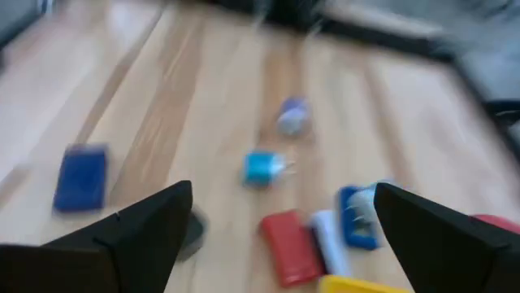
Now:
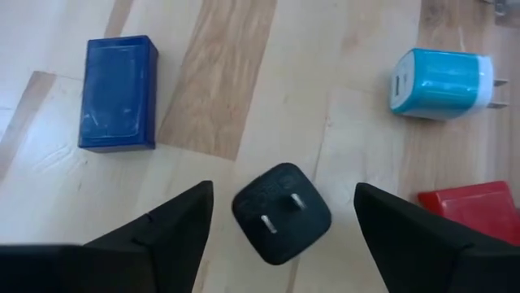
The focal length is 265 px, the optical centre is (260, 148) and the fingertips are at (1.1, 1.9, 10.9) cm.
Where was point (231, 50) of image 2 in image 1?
[154, 156]
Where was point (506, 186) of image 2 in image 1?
[294, 210]
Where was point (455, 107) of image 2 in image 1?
[266, 177]
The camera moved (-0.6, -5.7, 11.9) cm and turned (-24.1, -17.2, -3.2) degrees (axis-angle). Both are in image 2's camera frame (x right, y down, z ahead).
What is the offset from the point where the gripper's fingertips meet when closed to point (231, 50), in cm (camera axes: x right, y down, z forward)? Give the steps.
Match in image 1: (154, 156)
Lens distortion: small
With the camera's turn undone = (154, 156) rotated by (24.1, 17.2, 3.2) degrees = (238, 38)
Parallax in y = 38 - 50 = -12 px
Pixels from centre = 38 - 148 = -110 px
Depth = (focal length * move down - pixels from centre * move ahead) / parallax = (265 * (-5.7) - (-110) * 11.9) / (-12) = (-1510.5 - (-1309)) / (-12) = -201.5 / (-12) = 16.8 cm
Right of the camera = (x - centre x) * depth / focal length = (231 - 260) * 16.8 / 265 = -1.8 cm
Down from the camera = (y - centre y) * depth / focal length = (50 - 148) * 16.8 / 265 = -6.2 cm
From the fingertips = (right, down, depth) - fingertips = (-1.8, -6.2, 16.8) - (1.1, 1.9, 10.9) = (-2.9, -8.1, 5.9) cm
If I closed now, would that point be between the fingertips? no
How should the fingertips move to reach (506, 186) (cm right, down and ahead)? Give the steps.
Match in image 1: (294, 210)
Lens distortion: small
With the camera's turn undone = (294, 210) rotated by (24.1, 17.2, 3.2) degrees = (380, 101)
Parallax in x = 380 - 506 = -126 px
Pixels from centre = 380 - 260 = 120 px
Depth = (focal length * move right - pixels from centre * move ahead) / parallax = (265 * (-0.6) - 120 * 11.9) / (-126) = (-159 - 1428) / (-126) = -1587 / (-126) = 12.6 cm
Right of the camera = (x - centre x) * depth / focal length = (506 - 260) * 12.6 / 265 = 11.7 cm
Down from the camera = (y - centre y) * depth / focal length = (186 - 148) * 12.6 / 265 = 1.8 cm
From the fingertips = (right, down, depth) - fingertips = (11.7, 1.8, 12.6) - (1.1, 1.9, 10.9) = (10.6, -0.1, 1.7) cm
If I closed now, would that point be between the fingertips? no
